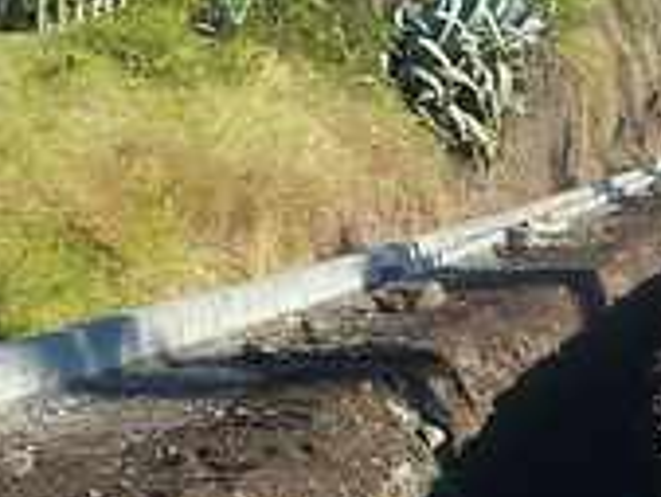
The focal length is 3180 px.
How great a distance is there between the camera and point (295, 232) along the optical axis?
23156mm

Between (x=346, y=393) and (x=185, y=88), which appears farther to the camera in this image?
(x=185, y=88)

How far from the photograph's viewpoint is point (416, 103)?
33.3m

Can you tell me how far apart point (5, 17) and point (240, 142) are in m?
8.62

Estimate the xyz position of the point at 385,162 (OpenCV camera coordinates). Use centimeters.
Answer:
(48, -76, 2836)

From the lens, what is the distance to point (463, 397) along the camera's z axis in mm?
16455

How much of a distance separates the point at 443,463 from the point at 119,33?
34.7 feet

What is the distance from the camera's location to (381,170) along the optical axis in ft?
91.9

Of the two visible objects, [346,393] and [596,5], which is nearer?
[346,393]

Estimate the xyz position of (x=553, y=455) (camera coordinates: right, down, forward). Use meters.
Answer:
(1.01, 0.95, 14.70)

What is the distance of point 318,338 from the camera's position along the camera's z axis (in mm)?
18418

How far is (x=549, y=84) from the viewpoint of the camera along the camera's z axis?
144 feet

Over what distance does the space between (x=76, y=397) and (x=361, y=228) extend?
11.4 meters

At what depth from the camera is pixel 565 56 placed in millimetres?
49929

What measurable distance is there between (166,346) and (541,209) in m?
17.7

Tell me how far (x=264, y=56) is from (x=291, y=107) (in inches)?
71.2

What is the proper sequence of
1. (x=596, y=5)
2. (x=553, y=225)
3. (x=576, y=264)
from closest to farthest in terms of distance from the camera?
(x=576, y=264), (x=553, y=225), (x=596, y=5)

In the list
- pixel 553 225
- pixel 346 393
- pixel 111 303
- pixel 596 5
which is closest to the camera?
pixel 346 393

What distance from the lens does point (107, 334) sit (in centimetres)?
1618

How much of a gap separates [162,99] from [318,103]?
5.26 meters

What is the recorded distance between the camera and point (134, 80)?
23.3 m

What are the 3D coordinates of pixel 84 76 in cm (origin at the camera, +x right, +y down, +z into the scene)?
(-163, -116, 2218)

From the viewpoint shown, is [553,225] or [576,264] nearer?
[576,264]
